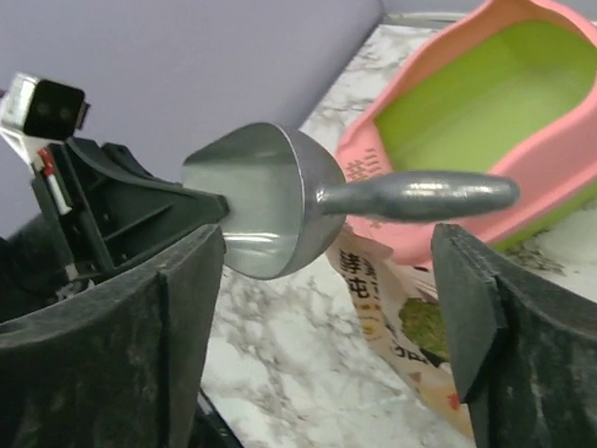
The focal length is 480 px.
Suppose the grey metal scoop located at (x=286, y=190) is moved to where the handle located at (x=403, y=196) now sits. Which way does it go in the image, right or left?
right
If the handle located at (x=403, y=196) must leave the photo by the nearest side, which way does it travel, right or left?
right
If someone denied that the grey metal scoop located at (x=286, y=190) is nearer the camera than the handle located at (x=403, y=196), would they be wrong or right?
right
